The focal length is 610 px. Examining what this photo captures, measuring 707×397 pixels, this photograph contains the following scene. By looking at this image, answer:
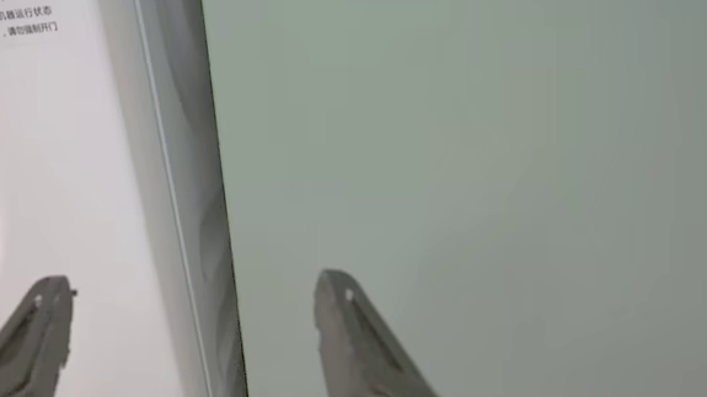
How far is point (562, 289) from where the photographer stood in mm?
324

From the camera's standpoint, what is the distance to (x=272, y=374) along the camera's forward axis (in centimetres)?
34.6

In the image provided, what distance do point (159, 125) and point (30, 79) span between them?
0.196ft

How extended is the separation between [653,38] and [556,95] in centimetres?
3.7

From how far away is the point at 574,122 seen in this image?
0.896 ft

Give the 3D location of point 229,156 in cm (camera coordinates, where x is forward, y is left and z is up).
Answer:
(26.6, 5.5, 1.8)

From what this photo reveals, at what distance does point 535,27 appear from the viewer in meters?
0.25

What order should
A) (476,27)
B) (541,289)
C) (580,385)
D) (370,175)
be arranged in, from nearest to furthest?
(476,27), (370,175), (541,289), (580,385)

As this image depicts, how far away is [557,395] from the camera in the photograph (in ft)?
1.21

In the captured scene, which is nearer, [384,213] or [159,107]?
[159,107]

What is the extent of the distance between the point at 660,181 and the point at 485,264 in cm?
7.9

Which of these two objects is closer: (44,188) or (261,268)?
(44,188)

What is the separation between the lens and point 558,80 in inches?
10.32

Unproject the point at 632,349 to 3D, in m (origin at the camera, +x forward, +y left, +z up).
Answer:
(0.351, -0.138, -0.078)

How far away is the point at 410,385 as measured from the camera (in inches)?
3.38

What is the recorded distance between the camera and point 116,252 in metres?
0.28

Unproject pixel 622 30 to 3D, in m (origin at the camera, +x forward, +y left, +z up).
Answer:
(0.253, -0.097, 0.062)

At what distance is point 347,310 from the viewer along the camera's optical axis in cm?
9.7

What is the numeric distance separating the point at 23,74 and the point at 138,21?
0.06 m

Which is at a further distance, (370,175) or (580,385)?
(580,385)

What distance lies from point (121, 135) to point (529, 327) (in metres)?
0.23

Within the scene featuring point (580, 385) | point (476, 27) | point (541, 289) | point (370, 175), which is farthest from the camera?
point (580, 385)
